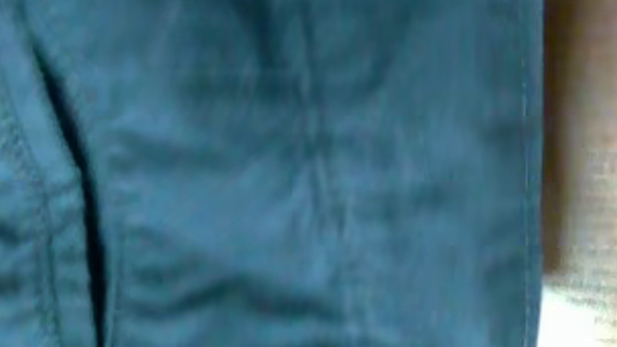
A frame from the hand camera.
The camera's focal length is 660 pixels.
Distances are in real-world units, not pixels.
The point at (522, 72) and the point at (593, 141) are 0.031 m apart.
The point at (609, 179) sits 0.161 m from the camera.
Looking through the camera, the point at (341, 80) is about 0.154 m away.
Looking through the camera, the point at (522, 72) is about 0.141 m away.
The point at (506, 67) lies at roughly 0.142 m from the camera.
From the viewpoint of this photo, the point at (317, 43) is 0.154 m away.
